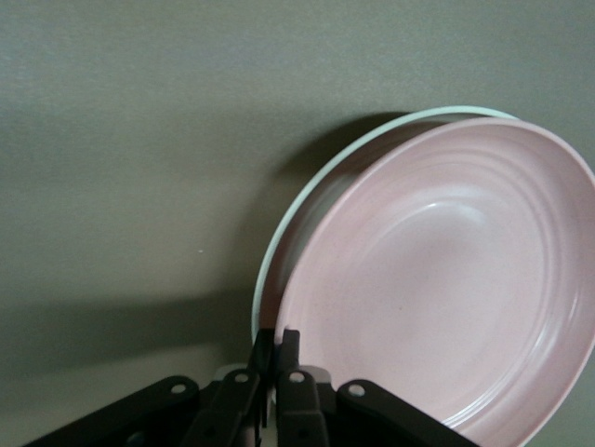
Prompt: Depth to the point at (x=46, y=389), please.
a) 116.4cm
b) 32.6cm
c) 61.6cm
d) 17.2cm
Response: d

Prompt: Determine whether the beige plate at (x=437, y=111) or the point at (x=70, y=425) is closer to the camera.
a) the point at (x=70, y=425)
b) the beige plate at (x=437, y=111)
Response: a

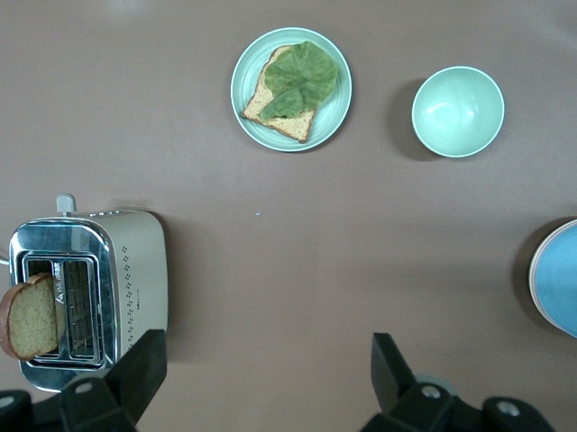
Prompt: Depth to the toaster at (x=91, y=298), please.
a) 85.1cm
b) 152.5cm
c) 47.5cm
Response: c

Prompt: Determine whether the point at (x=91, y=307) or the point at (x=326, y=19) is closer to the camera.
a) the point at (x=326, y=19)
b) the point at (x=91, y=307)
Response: b

